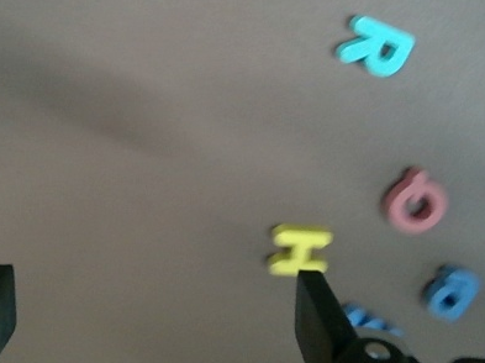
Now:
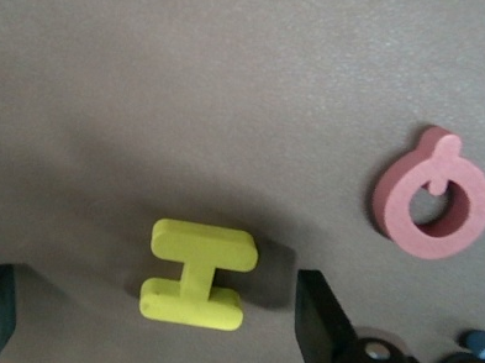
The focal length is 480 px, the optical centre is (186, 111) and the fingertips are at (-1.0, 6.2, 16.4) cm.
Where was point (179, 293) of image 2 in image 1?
[291, 259]
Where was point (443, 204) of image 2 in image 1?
[421, 204]
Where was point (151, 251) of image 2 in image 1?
[272, 241]
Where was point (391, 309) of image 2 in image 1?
[398, 258]
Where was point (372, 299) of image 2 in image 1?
[387, 254]
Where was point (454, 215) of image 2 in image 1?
[428, 209]
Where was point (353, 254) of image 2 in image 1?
[375, 233]
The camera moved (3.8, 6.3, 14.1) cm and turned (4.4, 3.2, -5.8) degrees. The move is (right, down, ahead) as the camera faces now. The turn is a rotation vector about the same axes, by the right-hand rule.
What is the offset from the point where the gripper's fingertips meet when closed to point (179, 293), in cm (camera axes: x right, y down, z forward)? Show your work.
Match in image 1: (291, 259)
Lens distortion: small
Without the rotation = (291, 259) rotated by (-4.4, -3.2, 5.8) degrees = (248, 307)
Disparity in x = 248 - 179 = 69 px
Pixels from centre = 248 - 186 = 62 px
Depth = (focal length × move right - pixels from centre × move ahead) / disparity = (480 × 3.8 - 62 × 14.1) / 69 = (1824 - 874.2) / 69 = 949.8 / 69 = 13.8 cm
Right of the camera = (x - centre x) × depth / focal length = (179 - 186) × 13.8 / 480 = -0.2 cm
Down from the camera = (y - centre y) × depth / focal length = (293 - 111) × 13.8 / 480 = 5.2 cm
From the fingertips = (right, down, depth) - fingertips = (-0.2, 5.2, 13.8) - (-1.0, 6.2, 16.4) = (0.8, -1.0, -2.6) cm
Between the fingers? maybe
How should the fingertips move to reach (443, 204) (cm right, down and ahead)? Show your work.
Match in image 1: (421, 204)
Lens distortion: small
Without the rotation = (421, 204) rotated by (-4.4, -3.2, 5.8) degrees = (381, 262)
Disparity in x = 381 - 443 = -62 px
Pixels from centre = 381 - 186 = 195 px
Depth = (focal length × move right - pixels from centre × move ahead) / disparity = (480 × 3.8 - 195 × 14.1) / (-62) = (1824 - 2749.5) / (-62) = -925.5 / (-62) = 14.9 cm
Right of the camera = (x - centre x) × depth / focal length = (443 - 186) × 14.9 / 480 = 8.0 cm
Down from the camera = (y - centre y) × depth / focal length = (204 - 111) × 14.9 / 480 = 2.9 cm
From the fingertips = (right, down, depth) - fingertips = (8.0, 2.9, 14.9) - (-1.0, 6.2, 16.4) = (9.0, -3.3, -1.5) cm
Between the fingers? no
